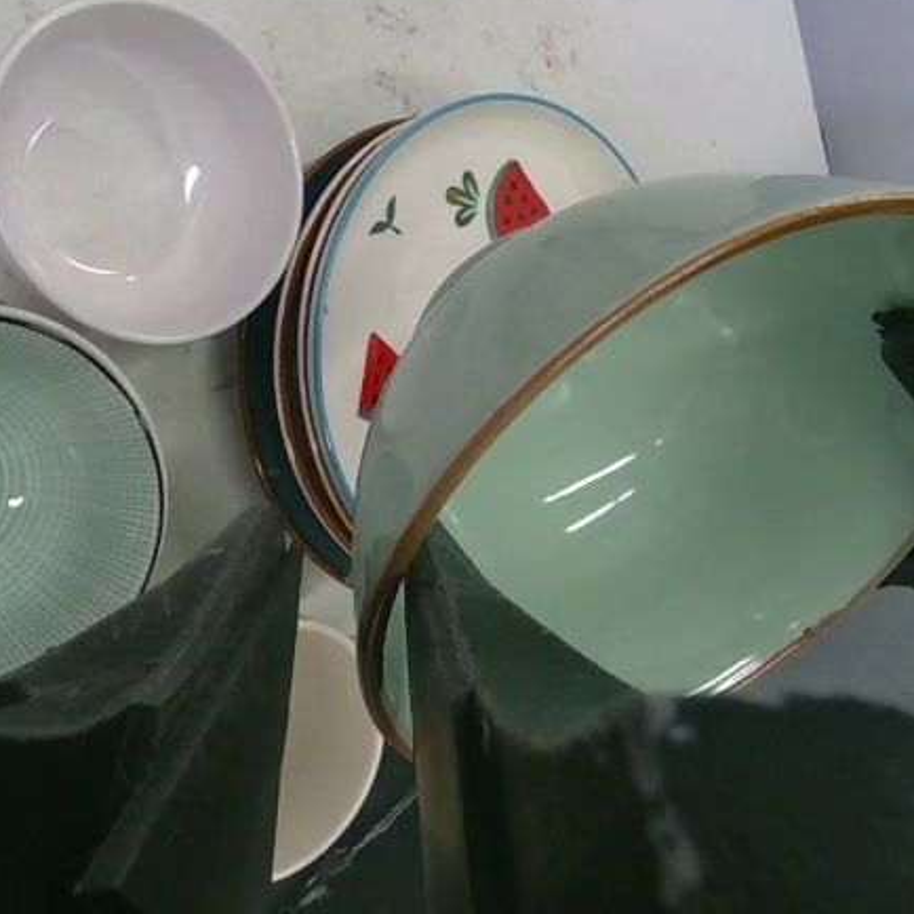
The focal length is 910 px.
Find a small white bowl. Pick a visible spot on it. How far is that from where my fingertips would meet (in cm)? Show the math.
Where the fingertips would meet: at (342, 523), depth: about 14.9 cm
Small white bowl: at (140, 150), depth: about 33.4 cm
Ahead = object depth - fingertip depth = 33.4 - 14.9 = 18.5 cm
Right of the fingertips: about -8.1 cm
Down from the fingertips: about -11.6 cm
Straight-line distance = sqrt(ahead^2 + right^2 + down^2) = sqrt(18.5^2 + (-8.1)^2 + (-11.6)^2) = 23.3 cm
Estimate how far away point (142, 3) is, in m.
0.287
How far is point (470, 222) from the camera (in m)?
0.368
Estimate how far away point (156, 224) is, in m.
0.341
